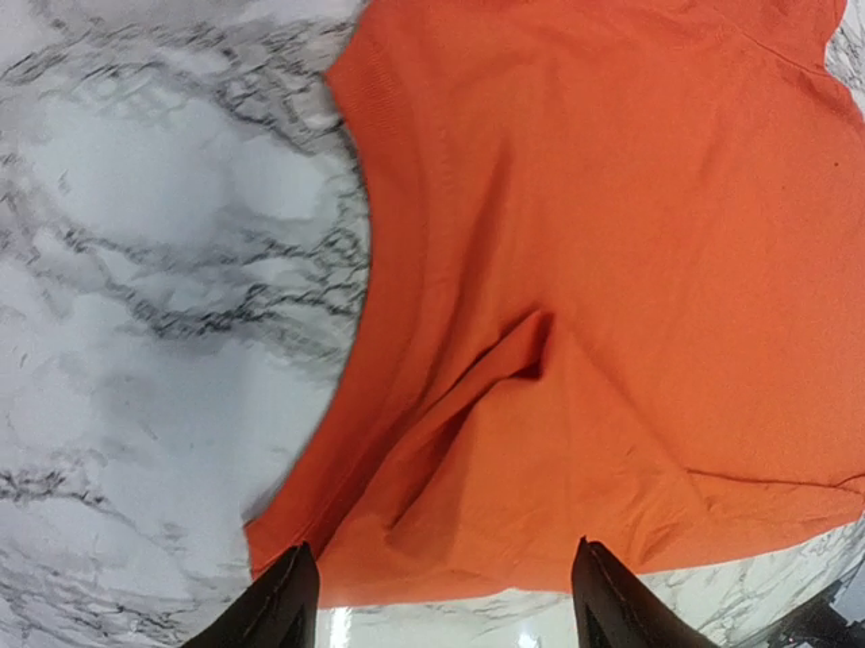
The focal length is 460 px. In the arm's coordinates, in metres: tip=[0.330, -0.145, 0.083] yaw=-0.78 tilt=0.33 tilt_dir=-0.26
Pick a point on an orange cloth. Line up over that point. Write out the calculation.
Orange cloth: at (611, 344)
Spot straight below the gripper: (388, 435)
Offset right in the image: about 0.095 m
Offset up in the image: about 0.022 m
Image right, in the arm's axes = (cos(yaw), sin(yaw)) = (cos(-0.78), sin(-0.78)) = (0.711, -0.703)
Image up, in the arm's axes = (-sin(yaw), cos(yaw)) = (0.703, 0.711)
Move = offset right * image right + offset up * image up = 0.095 * (0.711, -0.703) + 0.022 * (0.703, 0.711) = (0.083, -0.051) m
Target = tip + move = (0.330, -0.145) + (0.083, -0.051) = (0.413, -0.196) m
Distance to move = sqrt(0.083^2 + (-0.051)^2) = 0.097 m
Lined up before the move (within 0.02 m)? 0.097 >= 0.02, so no
